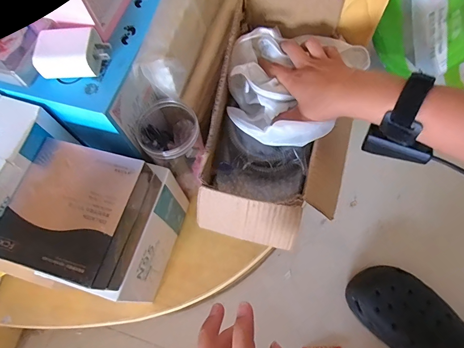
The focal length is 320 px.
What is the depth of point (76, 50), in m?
0.29
